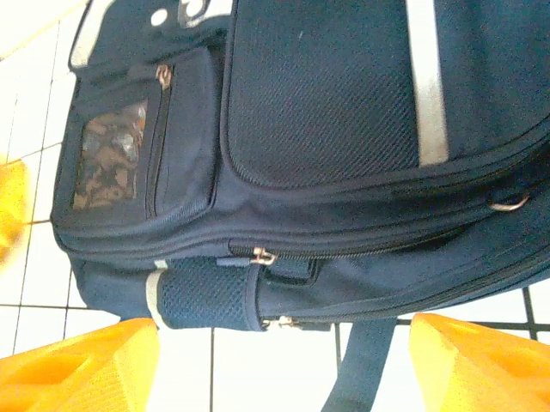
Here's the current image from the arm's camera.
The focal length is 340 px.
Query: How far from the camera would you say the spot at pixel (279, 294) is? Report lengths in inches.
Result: Approximately 7.2 in.
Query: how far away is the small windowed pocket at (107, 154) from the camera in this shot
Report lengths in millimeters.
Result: Approximately 254 mm.
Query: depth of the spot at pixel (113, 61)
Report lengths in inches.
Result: Approximately 11.1 in.
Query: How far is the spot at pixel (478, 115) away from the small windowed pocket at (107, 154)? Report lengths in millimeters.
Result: Approximately 239 mm.
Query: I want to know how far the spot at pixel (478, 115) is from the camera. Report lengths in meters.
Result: Approximately 0.130 m.
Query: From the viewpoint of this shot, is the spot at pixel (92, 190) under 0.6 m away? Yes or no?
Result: Yes.
